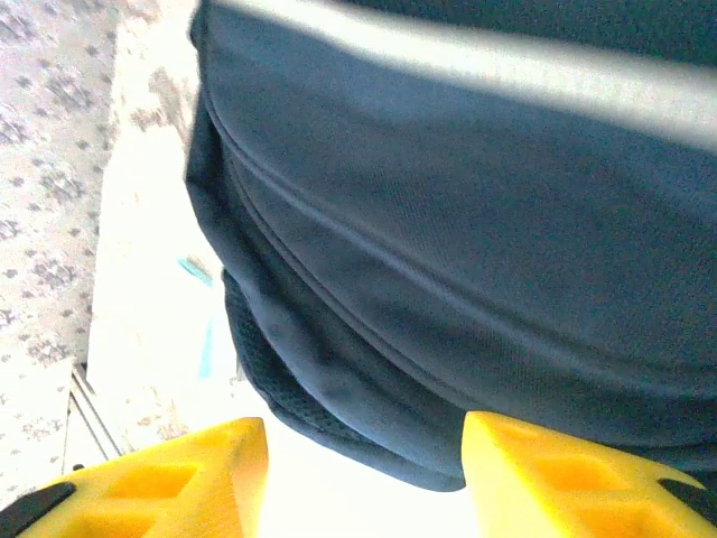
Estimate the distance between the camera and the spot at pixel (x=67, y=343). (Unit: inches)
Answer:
24
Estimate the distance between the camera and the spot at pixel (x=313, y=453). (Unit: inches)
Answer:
10
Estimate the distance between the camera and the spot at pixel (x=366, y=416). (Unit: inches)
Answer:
7
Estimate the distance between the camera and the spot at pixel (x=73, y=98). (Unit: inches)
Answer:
21
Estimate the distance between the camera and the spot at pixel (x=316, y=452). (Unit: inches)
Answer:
10
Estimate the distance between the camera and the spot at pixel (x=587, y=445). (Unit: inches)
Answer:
3
